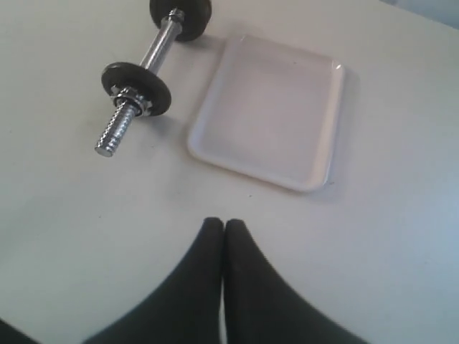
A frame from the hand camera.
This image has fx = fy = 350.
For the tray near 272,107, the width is 20.3 cm.
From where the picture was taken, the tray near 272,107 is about 54.7 cm away.
